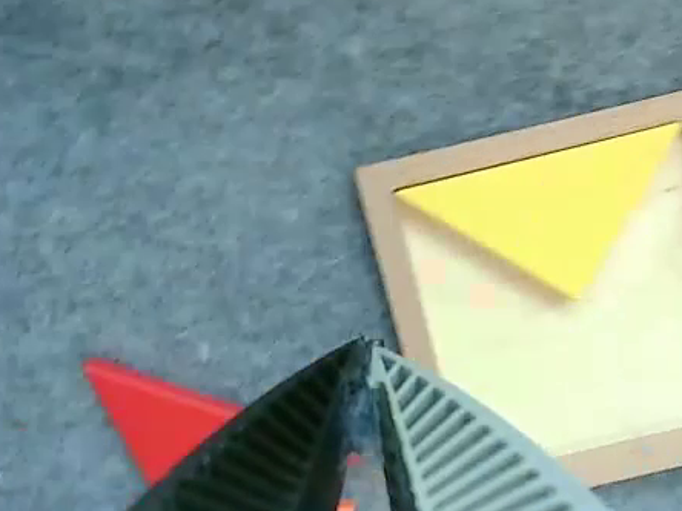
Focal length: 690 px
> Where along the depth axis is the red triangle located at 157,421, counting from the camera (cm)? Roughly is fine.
23 cm
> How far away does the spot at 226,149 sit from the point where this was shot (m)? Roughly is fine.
0.23 m
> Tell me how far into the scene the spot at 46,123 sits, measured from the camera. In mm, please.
234 mm
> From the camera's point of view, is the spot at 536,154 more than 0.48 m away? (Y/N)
N
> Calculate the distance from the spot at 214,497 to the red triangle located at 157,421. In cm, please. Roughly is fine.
14 cm
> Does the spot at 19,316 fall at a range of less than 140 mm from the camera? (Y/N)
N
